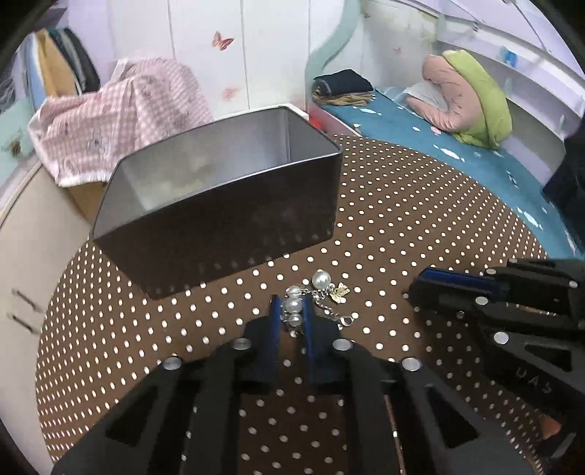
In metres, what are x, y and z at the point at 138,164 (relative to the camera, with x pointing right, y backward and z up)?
(-0.124, -0.141, 0.064)

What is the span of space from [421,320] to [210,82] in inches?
57.04

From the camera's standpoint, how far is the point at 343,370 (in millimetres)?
66

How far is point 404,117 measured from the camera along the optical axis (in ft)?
3.437

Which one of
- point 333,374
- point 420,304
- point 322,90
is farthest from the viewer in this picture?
point 322,90

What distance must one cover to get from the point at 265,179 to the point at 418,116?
1.472 metres

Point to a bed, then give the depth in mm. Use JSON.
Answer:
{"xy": [421, 121], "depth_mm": 1041}

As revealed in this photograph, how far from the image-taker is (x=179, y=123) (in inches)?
27.27

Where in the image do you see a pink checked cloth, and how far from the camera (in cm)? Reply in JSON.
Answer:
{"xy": [121, 113], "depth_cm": 40.7}

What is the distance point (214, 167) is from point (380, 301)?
0.165m

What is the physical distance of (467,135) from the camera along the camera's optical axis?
89.5cm

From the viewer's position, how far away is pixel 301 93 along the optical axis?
1.249 m

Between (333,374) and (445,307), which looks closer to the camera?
(333,374)

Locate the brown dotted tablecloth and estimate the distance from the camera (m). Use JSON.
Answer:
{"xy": [402, 219], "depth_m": 0.170}

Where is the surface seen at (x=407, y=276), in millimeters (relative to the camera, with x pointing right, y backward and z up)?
(77, -139, -21)

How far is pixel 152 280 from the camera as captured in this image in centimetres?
11.9

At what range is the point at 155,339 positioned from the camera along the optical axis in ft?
0.379

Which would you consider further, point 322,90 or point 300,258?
point 322,90

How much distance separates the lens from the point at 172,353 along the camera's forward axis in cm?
11.1

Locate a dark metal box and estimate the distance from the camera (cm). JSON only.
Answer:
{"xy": [219, 205], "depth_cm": 10.1}
